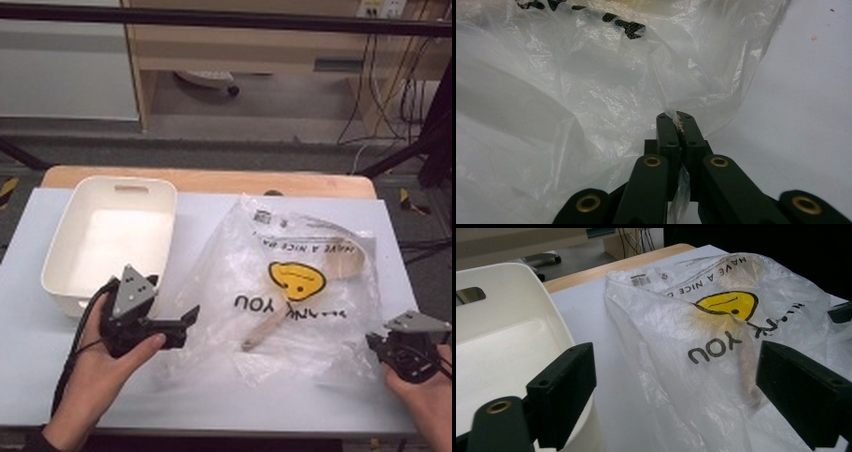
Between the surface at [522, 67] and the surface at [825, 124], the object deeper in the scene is the surface at [522, 67].
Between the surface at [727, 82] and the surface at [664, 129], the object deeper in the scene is the surface at [727, 82].
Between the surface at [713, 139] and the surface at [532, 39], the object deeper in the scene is the surface at [532, 39].
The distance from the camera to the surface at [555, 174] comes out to 103 millimetres.
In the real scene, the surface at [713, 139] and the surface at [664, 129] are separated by 38 millimetres, point to point.
